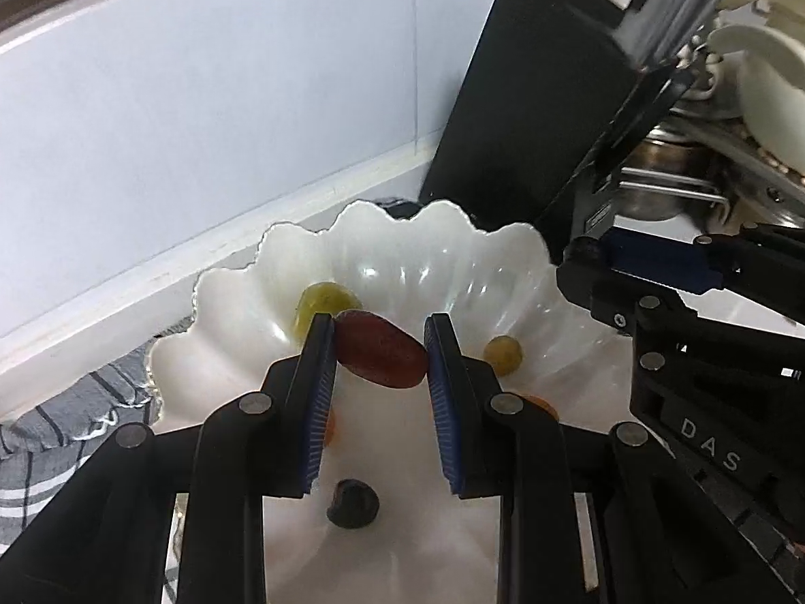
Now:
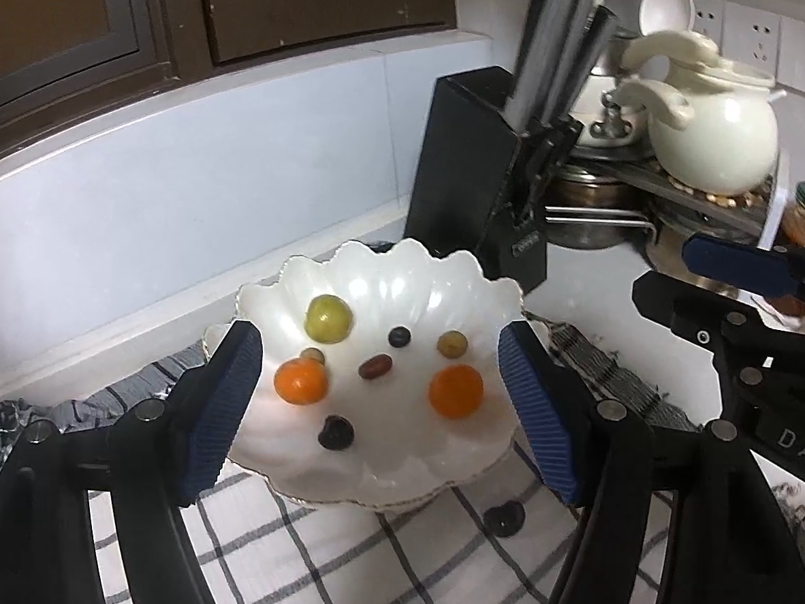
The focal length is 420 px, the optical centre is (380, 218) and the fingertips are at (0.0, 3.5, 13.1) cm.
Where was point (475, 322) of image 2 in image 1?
[534, 325]
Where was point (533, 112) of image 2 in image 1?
[654, 42]
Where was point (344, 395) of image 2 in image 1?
[361, 442]
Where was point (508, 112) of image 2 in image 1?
[624, 36]
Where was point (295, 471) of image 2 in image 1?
[296, 571]
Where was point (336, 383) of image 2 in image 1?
[349, 421]
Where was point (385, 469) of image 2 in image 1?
[425, 568]
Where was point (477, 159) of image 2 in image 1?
[563, 97]
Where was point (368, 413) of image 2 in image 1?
[396, 472]
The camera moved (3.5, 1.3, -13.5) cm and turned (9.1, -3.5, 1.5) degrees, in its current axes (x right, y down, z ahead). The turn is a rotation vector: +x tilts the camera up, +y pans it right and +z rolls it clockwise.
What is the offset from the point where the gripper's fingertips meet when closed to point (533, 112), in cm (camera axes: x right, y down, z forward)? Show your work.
Match in image 1: (654, 42)
Lens distortion: too large to triangulate
Estimated depth ~ 31.4 cm
Right of the camera ~ 12.3 cm
Down from the camera ~ -8.5 cm
From the fingertips = (right, down, depth) - fingertips = (12.3, -8.5, 31.4) - (0.0, 3.5, 13.1) = (12.3, -12.0, 18.3) cm
Is that point where the fingertips would close? no
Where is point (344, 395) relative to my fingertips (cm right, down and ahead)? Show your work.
Match in image 1: (361, 442)
Lens distortion: large, but it mostly cancels out here
Without the rotation = (361, 442) rotated by (-9.1, 3.5, -1.5) degrees = (393, 536)
Shift in y = 536 - 395 = 141 px
Pixels from centre = 536 - 218 = 318 px
Depth = (focal length * move down - pixels from centre * move ahead) / shift = (420 * 1.3 - 318 * (-13.5)) / 141 = (546 - (-4293)) / 141 = 4839 / 141 = 34.3 cm
Right of the camera ~ -3.1 cm
Down from the camera ~ 15.4 cm
From the fingertips = (right, down, depth) - fingertips = (-3.1, 15.4, 34.3) - (0.0, 3.5, 13.1) = (-3.1, 11.9, 21.2) cm
Is that point where the fingertips would close? no
